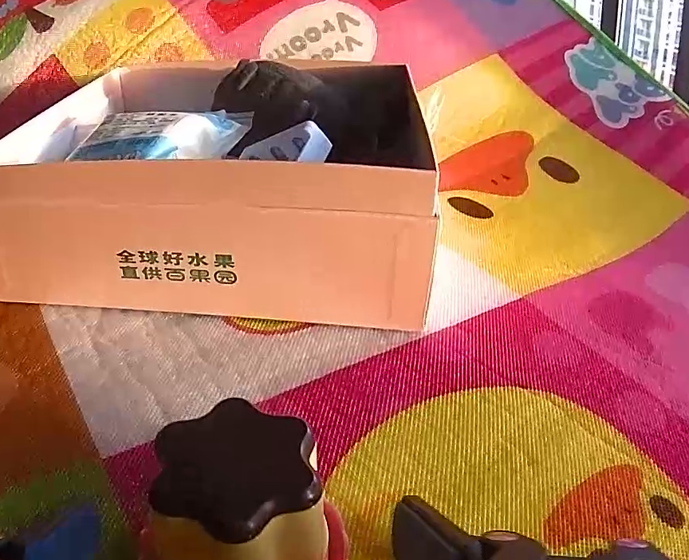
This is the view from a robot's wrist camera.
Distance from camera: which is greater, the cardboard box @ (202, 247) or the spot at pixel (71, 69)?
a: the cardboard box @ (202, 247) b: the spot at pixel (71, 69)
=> b: the spot at pixel (71, 69)
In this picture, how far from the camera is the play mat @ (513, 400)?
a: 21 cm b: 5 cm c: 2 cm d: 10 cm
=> a: 21 cm
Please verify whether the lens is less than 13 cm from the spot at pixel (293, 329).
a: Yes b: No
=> b: No
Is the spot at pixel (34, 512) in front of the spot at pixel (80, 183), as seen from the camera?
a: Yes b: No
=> a: Yes
